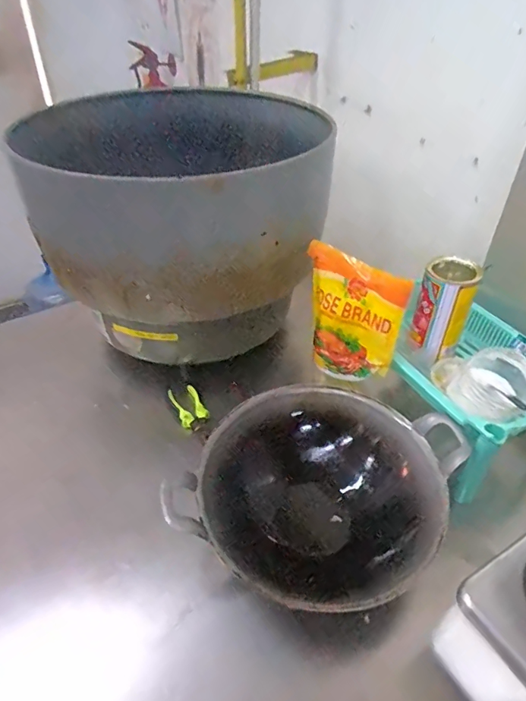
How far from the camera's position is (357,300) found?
599 millimetres

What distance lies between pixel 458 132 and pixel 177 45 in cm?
102.1

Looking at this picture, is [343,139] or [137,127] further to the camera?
[343,139]

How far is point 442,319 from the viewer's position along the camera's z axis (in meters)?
0.633

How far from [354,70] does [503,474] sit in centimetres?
84.7

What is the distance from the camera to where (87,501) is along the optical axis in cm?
87.5

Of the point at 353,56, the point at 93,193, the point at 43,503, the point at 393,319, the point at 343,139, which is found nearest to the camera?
the point at 93,193

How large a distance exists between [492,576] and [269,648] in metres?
0.372

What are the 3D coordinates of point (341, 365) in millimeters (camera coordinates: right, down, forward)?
(110, 21, 649)

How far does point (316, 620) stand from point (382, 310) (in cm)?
43.1

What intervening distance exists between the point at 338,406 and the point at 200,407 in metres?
0.221

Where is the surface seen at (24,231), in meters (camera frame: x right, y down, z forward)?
(-0.322, -0.162, 0.624)

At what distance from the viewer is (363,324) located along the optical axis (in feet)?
2.006

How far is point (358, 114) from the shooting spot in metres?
1.048

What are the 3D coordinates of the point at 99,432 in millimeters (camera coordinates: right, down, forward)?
(-299, 150, 849)

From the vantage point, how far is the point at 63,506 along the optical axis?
871 millimetres

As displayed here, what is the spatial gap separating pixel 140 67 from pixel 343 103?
3.229 ft

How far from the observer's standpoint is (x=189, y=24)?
1.520 meters

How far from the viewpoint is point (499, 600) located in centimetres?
41.6

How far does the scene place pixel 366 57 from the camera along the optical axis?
3.194ft

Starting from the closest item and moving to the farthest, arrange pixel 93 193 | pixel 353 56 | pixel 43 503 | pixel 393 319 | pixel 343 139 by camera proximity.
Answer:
pixel 93 193 → pixel 393 319 → pixel 43 503 → pixel 353 56 → pixel 343 139

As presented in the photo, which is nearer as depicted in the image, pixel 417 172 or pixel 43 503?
pixel 43 503

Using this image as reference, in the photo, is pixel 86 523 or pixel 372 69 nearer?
pixel 86 523
